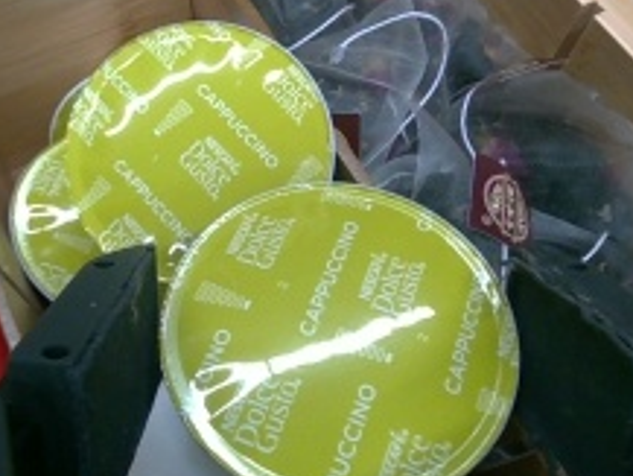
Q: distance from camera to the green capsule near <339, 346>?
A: 8.0 centimeters
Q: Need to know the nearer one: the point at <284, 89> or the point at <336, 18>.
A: the point at <284, 89>
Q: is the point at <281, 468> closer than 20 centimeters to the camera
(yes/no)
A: yes
